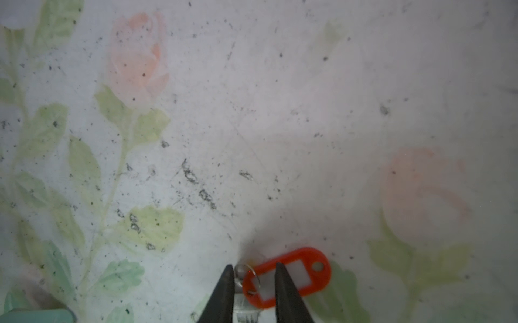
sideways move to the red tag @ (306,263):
Right by 28 mm.
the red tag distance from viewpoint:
94 mm.
